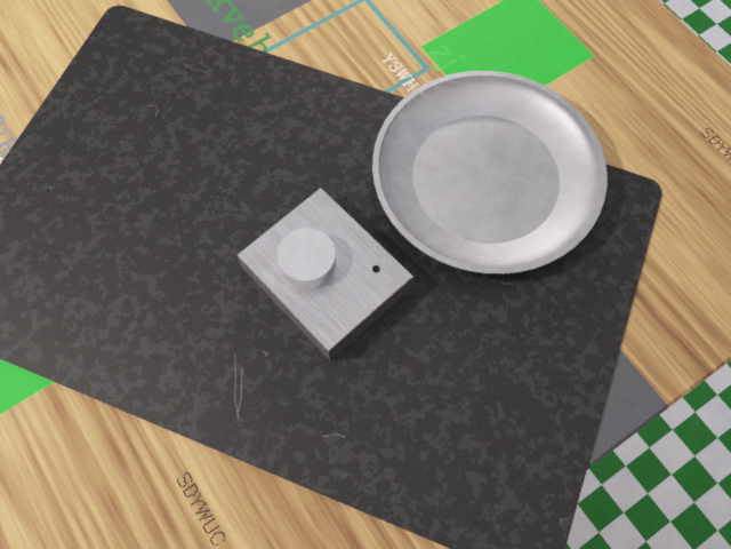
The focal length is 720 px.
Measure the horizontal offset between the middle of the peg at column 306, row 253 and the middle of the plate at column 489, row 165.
Around 13 centimetres
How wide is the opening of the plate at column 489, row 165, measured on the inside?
Around 14 centimetres
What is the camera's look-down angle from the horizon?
Around 67°
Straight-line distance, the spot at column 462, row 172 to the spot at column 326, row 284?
Around 12 centimetres
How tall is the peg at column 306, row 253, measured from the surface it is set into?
Around 1 centimetre
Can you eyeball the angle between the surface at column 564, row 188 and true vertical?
Around 73°
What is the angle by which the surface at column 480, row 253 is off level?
Around 21°
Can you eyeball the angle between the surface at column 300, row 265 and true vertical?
Around 90°
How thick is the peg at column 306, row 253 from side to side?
Around 3 centimetres
